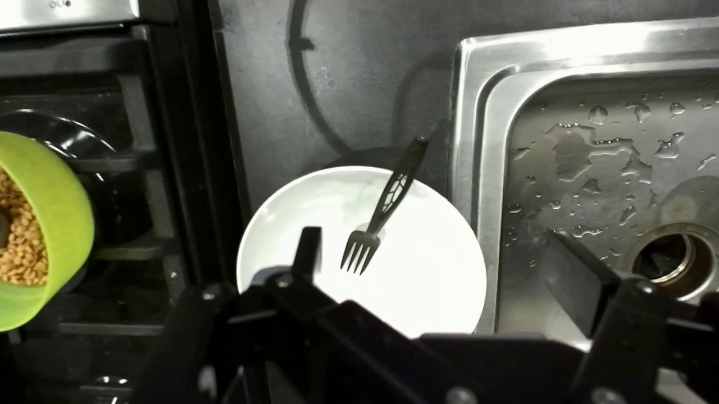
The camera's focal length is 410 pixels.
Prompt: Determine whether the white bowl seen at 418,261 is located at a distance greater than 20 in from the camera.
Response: No.

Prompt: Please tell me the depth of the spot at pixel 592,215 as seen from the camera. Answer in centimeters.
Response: 47.0 cm.

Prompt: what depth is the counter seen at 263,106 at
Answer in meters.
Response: 0.333 m.

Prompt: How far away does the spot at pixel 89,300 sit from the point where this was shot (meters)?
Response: 0.375 m.

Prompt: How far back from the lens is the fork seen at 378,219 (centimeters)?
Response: 29.4 cm.

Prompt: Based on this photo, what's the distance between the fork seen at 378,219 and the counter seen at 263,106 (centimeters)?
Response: 13.4 cm.

